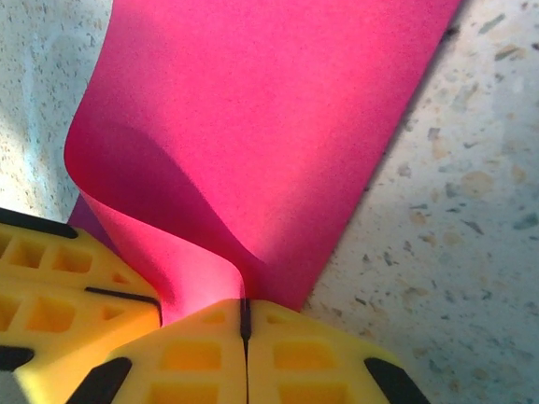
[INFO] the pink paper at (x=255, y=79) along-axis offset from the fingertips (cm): 1.7
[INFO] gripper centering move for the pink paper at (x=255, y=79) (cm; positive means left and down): [-0.2, -5.7]
